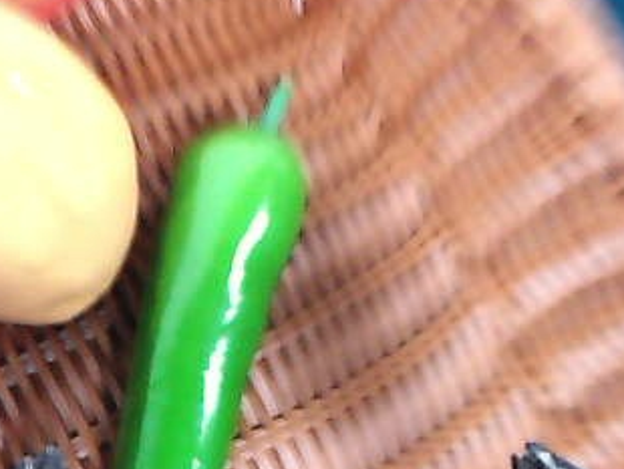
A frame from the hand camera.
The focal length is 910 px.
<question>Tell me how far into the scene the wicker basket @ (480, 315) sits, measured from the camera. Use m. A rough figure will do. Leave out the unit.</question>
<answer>0.25</answer>
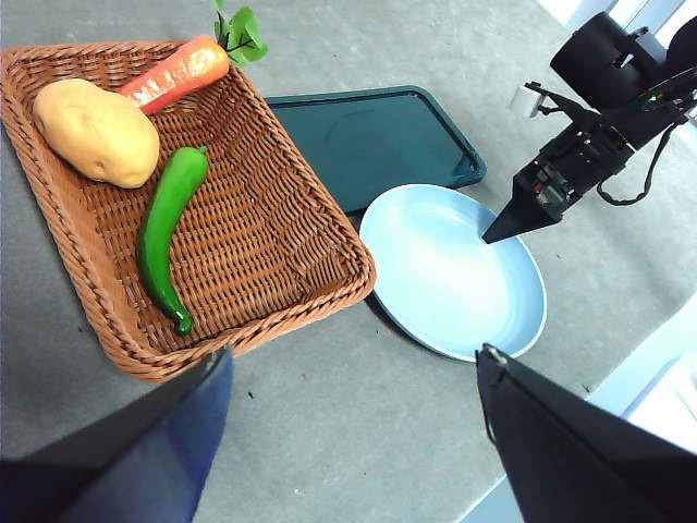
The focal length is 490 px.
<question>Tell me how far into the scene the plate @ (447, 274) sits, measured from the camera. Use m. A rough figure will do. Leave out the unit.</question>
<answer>0.49</answer>
